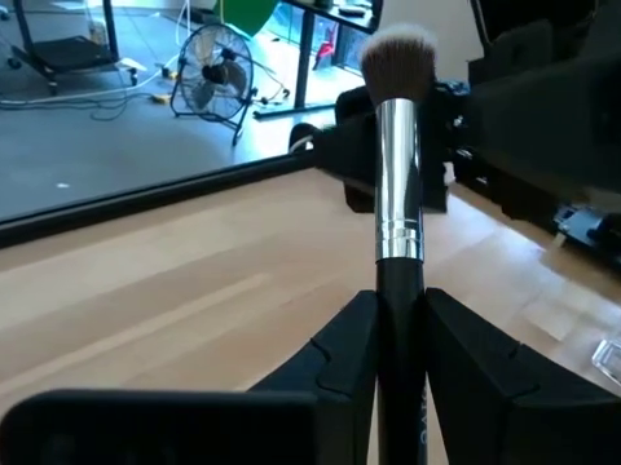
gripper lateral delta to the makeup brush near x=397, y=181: 0.2 cm right
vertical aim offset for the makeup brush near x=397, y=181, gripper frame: 3.3 cm up
